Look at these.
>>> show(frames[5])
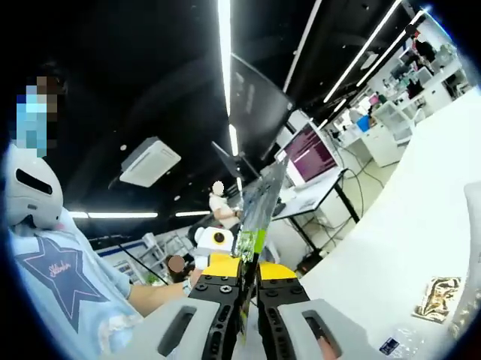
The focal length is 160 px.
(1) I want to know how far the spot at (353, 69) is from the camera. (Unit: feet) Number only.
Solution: 9.8
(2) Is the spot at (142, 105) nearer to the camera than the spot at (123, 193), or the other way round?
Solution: spot at (142, 105)
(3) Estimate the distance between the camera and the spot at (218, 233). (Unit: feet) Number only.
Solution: 1.0
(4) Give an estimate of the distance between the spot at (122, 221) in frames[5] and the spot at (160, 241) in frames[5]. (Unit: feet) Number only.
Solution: 5.2
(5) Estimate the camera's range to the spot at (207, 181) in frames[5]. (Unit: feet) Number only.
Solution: 15.0
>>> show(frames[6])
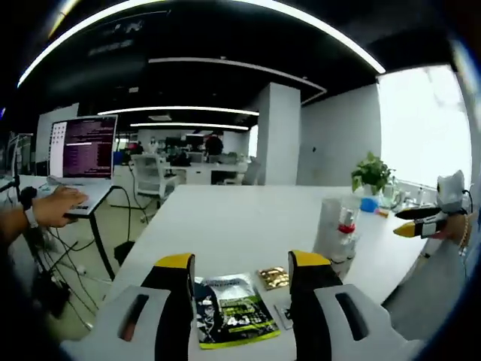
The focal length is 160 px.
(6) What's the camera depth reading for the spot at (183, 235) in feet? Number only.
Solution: 1.4
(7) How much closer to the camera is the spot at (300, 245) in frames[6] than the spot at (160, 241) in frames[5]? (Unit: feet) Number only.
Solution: 13.3
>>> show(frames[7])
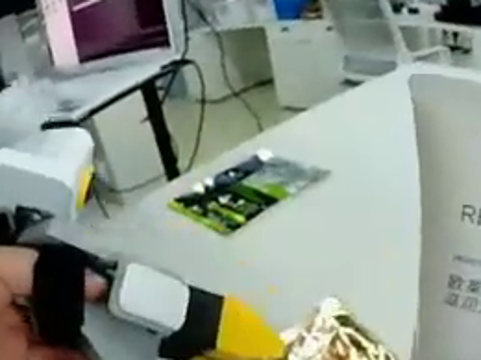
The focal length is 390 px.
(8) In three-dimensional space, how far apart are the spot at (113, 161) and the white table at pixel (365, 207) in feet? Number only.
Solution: 5.5
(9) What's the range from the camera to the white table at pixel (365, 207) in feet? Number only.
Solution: 1.2
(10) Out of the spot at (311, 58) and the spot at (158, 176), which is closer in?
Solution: spot at (158, 176)
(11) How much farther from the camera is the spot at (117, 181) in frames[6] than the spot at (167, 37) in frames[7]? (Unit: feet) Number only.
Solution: 4.6
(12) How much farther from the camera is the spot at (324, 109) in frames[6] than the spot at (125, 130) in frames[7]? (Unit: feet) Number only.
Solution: 4.1
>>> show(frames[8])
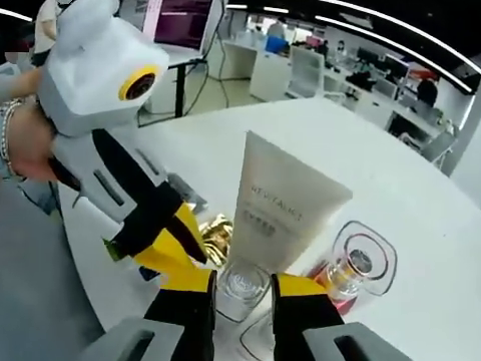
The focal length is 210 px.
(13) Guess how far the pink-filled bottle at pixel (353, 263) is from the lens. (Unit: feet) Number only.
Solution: 0.3
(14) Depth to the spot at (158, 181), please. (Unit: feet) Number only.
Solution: 0.5
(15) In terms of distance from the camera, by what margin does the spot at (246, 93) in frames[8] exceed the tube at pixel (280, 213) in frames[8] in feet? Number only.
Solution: 9.7
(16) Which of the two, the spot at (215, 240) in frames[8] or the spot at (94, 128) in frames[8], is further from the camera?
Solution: spot at (215, 240) in frames[8]
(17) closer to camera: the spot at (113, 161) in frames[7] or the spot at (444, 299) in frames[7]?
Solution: spot at (444, 299) in frames[7]
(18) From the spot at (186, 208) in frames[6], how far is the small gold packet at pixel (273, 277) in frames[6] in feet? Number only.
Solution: 1.6
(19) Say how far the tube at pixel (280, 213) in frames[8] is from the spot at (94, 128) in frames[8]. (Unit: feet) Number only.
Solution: 0.4
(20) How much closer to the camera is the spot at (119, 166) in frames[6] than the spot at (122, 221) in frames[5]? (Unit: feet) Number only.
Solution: 4.2
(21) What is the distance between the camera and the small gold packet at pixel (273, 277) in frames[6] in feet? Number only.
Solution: 0.9
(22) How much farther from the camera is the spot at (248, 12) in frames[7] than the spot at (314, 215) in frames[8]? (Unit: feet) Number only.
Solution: 9.6
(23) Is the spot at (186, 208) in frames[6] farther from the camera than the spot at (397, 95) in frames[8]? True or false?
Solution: False.
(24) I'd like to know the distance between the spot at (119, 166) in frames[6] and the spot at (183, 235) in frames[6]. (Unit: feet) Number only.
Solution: 8.1
